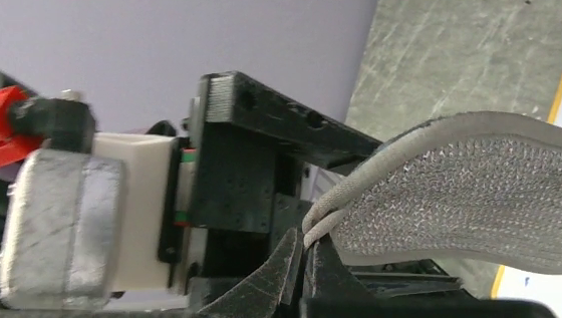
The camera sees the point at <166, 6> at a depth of 0.556 m.
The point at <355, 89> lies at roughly 0.683 m from the camera.
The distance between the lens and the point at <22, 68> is 0.525 m.
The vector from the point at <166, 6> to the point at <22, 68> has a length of 0.175 m.
